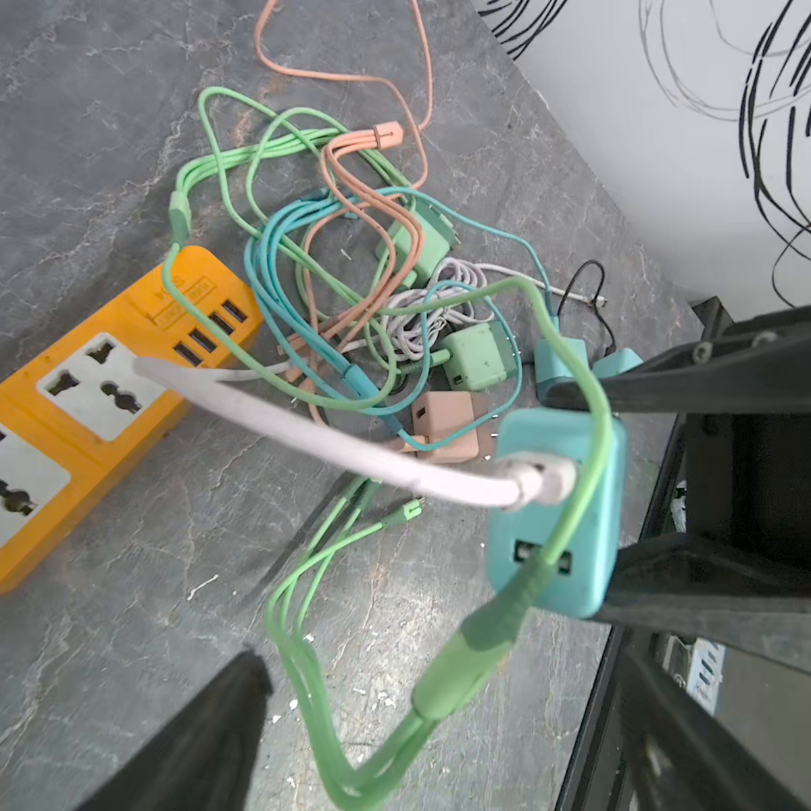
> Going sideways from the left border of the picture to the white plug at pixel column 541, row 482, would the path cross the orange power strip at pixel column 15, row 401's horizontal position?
Yes
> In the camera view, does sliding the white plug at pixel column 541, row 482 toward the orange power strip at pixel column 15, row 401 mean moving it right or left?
Left
